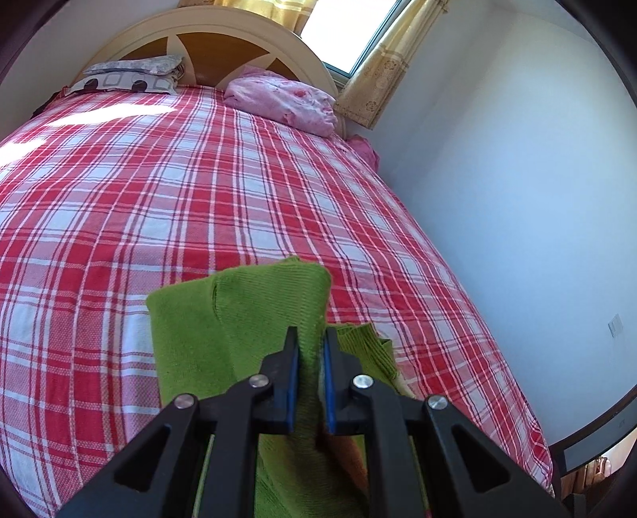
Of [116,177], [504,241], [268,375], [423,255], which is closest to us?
[268,375]

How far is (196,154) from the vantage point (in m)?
0.457

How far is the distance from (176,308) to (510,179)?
5.494 feet

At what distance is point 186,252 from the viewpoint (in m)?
0.276

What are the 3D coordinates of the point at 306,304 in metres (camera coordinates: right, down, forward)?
(-0.002, 0.015, 0.114)

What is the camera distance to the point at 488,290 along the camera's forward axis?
1155mm

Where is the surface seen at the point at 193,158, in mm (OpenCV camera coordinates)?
(-253, -244, 441)

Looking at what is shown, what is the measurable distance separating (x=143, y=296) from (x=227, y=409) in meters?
0.224

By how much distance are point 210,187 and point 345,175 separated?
0.504 metres

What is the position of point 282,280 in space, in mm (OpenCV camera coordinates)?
(-15, 4, 129)

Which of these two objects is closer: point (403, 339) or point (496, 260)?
point (403, 339)

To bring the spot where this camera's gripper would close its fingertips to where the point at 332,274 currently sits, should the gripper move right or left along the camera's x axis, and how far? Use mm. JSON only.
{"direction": "right", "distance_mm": 34}

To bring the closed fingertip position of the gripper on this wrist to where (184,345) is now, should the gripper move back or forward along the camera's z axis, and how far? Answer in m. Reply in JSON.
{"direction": "forward", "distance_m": 0.020}

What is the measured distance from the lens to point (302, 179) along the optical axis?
57.0 cm

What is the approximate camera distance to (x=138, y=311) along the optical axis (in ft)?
0.681

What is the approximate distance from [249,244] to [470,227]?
1.479 m

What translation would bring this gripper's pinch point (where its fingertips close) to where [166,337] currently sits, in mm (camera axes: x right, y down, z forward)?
(-109, 15, 25)

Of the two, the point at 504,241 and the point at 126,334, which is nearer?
the point at 126,334

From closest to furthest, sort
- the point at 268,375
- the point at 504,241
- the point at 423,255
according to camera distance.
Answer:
the point at 268,375 → the point at 423,255 → the point at 504,241

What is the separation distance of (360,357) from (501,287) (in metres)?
1.300

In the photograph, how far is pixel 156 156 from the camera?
39.6 cm

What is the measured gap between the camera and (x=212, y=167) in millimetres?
445

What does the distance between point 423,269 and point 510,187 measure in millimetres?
1157

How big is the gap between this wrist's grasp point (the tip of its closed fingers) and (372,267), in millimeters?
334

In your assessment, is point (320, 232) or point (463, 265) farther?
point (463, 265)

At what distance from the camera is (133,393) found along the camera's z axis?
156mm

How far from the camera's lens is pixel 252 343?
133 mm
